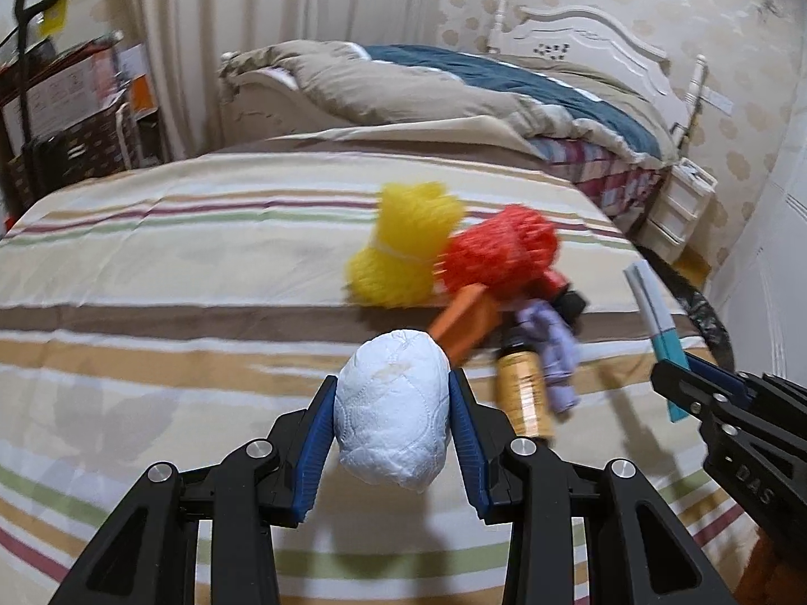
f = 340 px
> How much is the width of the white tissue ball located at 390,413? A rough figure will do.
My estimate is 4 cm.
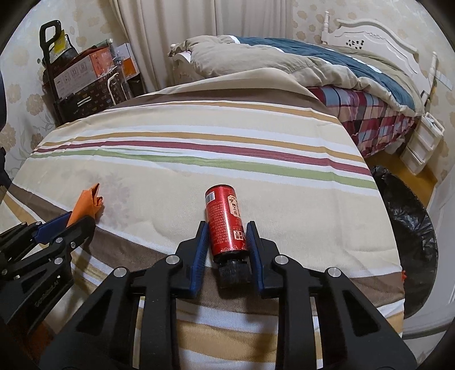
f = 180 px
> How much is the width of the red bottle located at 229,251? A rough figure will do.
My estimate is 2 cm.
